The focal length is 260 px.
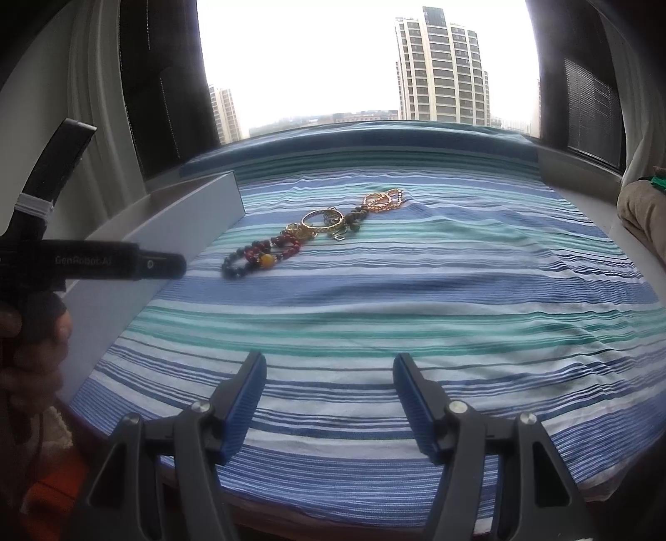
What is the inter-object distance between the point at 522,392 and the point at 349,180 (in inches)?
22.66

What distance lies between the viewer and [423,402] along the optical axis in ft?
0.264

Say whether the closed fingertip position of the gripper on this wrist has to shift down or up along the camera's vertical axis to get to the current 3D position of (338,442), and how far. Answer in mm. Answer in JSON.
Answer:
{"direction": "down", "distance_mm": 72}

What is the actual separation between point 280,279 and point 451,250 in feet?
0.748

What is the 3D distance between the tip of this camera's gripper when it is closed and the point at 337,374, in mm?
78

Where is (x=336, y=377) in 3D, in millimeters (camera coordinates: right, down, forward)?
(5, 73, 197)

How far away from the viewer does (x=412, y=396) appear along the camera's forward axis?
0.295ft

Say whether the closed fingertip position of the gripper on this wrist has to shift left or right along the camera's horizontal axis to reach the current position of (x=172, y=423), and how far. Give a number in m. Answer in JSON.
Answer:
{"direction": "left", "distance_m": 0.055}

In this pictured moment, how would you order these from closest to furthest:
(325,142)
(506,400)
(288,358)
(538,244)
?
(506,400) < (288,358) < (538,244) < (325,142)

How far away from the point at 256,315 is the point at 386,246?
192 millimetres

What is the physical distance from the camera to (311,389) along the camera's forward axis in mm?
192

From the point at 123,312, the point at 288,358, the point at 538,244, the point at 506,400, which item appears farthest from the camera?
the point at 538,244

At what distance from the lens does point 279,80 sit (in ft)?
2.272

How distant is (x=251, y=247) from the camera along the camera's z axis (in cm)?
37.5

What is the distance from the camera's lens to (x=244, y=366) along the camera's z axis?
0.335ft

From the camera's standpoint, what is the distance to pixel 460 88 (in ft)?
2.226

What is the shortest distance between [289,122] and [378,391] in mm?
938

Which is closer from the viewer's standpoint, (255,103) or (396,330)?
(396,330)

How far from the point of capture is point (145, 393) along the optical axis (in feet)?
0.635

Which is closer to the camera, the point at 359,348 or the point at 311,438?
the point at 311,438

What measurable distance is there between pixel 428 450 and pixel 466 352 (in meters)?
0.153

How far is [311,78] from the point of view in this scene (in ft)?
2.244

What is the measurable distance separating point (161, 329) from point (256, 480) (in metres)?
0.222

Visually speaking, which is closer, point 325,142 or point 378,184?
point 378,184

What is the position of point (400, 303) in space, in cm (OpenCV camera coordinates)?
(7.0, 1.7, 24.9)

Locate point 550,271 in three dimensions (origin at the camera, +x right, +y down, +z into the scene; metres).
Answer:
(0.303, -0.021, 0.254)

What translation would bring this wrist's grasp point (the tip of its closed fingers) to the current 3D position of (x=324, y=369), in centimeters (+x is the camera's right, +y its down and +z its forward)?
(-0.6, 3.2, 7.6)
